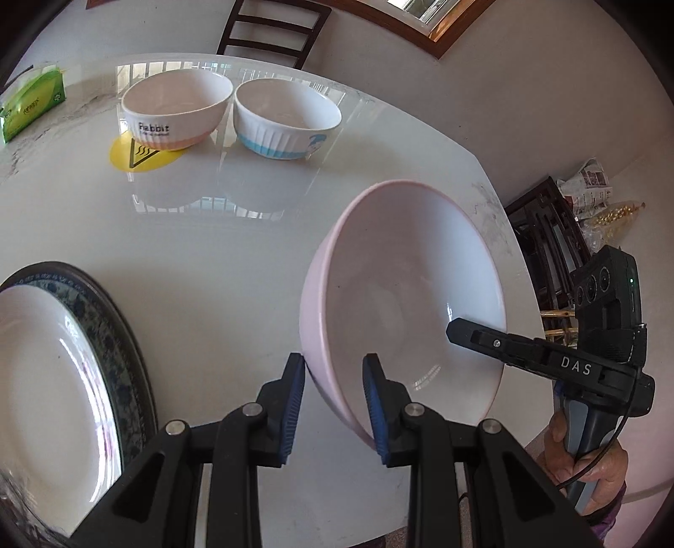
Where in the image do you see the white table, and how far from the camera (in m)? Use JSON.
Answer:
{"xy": [202, 235], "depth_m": 0.191}

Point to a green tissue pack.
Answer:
[33, 100]

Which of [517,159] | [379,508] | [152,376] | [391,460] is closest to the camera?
[391,460]

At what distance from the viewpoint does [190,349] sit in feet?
0.519

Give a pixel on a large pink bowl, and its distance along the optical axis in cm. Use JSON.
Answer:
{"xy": [400, 295], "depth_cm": 19.0}

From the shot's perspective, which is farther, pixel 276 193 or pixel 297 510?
pixel 276 193

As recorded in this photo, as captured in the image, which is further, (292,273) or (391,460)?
(292,273)

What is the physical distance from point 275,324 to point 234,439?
0.441 feet

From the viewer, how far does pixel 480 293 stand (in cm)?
18.3

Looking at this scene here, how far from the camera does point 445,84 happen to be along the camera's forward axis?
856 mm

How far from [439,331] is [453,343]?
1.7cm

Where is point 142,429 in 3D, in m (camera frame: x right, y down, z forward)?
(-0.126, 0.091, 0.118)

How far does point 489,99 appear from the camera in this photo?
2.913ft

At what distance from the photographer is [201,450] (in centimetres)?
6.2

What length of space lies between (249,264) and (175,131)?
143 millimetres

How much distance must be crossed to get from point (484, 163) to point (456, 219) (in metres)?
1.709

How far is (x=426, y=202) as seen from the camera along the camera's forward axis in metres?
0.168

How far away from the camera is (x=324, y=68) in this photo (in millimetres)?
796

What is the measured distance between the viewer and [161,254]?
17.0 cm

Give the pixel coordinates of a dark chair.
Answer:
(274, 30)

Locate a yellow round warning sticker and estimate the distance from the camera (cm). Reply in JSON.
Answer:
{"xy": [139, 155], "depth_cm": 18.5}

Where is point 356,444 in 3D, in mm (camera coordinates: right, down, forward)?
(19, 124, 182)
